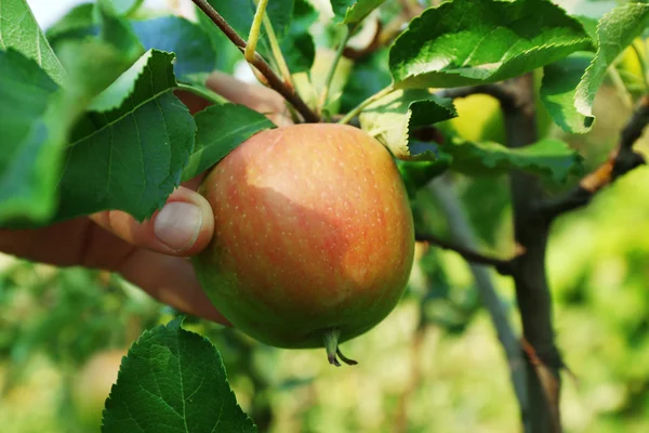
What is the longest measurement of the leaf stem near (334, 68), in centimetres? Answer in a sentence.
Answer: Taking its longest dimension, the leaf stem near (334, 68) measures about 3.2 cm.
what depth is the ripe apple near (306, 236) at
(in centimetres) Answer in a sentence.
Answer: From the lens, the ripe apple near (306, 236) is about 31.4 cm away.
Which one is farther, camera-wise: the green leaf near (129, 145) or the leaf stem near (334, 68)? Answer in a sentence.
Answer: From the camera's viewpoint, the farther of the green leaf near (129, 145) and the leaf stem near (334, 68) is the leaf stem.
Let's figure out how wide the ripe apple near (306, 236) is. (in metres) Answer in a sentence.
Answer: To fit around the ripe apple near (306, 236), the fingers should spread 0.070 m.
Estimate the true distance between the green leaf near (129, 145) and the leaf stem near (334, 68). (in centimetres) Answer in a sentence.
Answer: The estimated distance from the leaf stem near (334, 68) to the green leaf near (129, 145) is 10.1 cm.
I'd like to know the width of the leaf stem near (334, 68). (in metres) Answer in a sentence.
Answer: A gripper closing on the leaf stem near (334, 68) needs an opening of about 0.002 m.
